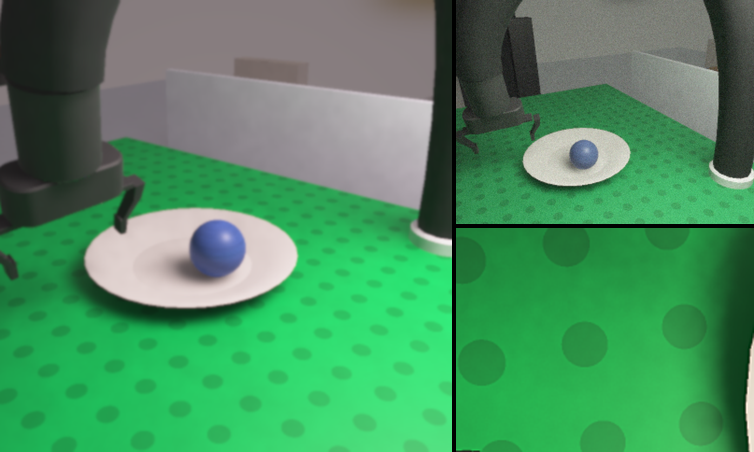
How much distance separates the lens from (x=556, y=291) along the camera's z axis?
229 mm

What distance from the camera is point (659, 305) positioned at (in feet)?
0.747

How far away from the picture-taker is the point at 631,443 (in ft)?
0.764

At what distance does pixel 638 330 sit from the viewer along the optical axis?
22.9 cm

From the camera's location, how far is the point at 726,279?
0.740 ft

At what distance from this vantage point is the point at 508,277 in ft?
0.754
